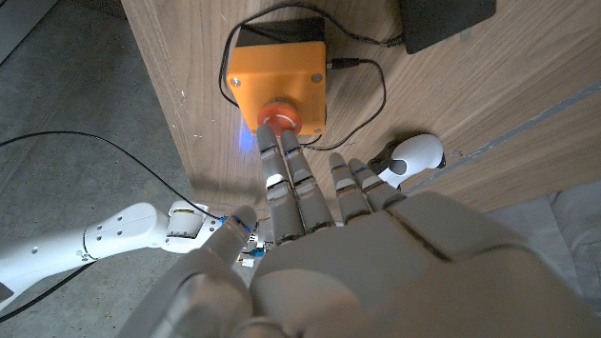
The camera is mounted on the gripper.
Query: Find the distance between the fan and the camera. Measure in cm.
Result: No fan in this image
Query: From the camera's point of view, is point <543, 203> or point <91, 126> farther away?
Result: point <91, 126>
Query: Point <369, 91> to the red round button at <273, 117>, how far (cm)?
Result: 13.9
